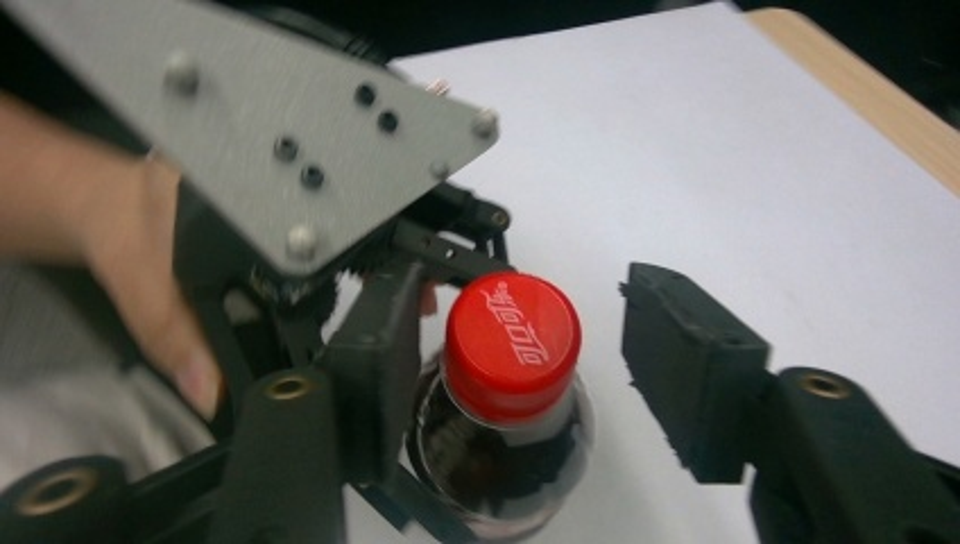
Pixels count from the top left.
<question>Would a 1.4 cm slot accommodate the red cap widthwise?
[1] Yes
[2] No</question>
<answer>[2]</answer>
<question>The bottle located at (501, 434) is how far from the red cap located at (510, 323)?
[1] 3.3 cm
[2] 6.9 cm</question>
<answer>[1]</answer>
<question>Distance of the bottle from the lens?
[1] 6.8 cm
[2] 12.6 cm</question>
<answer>[2]</answer>
